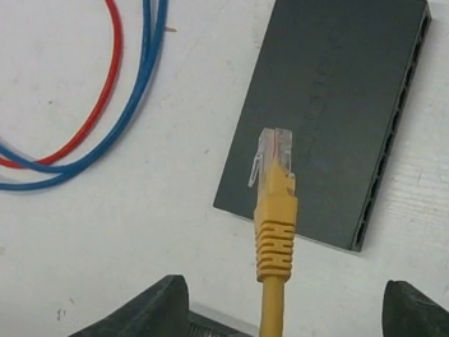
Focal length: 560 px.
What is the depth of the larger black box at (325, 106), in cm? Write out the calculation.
True size ~ 10.2 cm
Endpoints: (250, 84), (396, 128)
Size in pixels = sqrt((396 - 250)**2 + (128 - 84)**2) = 152 px
Depth = focal length * true size / size in pixels = 560 * 10.2 / 152 = 37.6 cm
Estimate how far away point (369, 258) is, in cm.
35.4
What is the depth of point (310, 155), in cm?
34.9
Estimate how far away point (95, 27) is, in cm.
45.3
